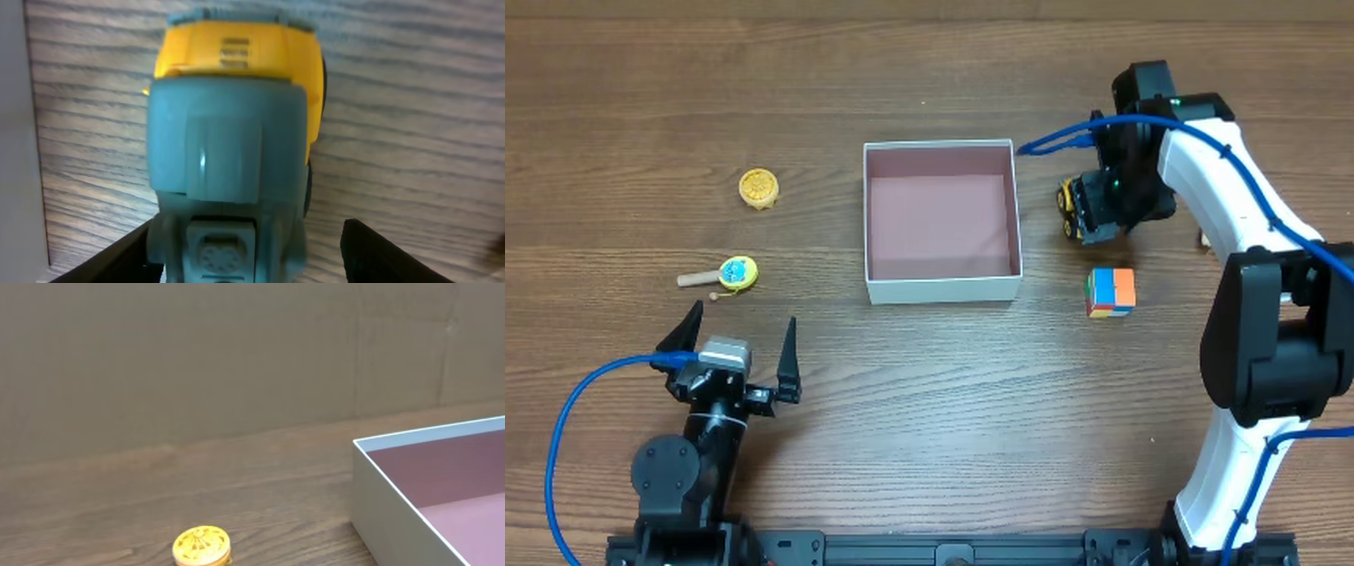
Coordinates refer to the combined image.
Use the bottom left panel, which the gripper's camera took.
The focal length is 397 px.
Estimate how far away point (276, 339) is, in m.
0.552
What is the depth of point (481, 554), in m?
0.342
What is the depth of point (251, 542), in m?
0.385
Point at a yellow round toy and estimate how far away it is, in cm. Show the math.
Position in the image: (202, 552)
Opposite edges: (174, 561), (230, 545)
Apparent size = sqrt((230 - 174)^2 + (561 - 545)^2) = 58 px
Actual size ≈ 4.9 cm
Depth = focal length * actual size / apparent size = 397 * 4.9 / 58 = 33.5 cm
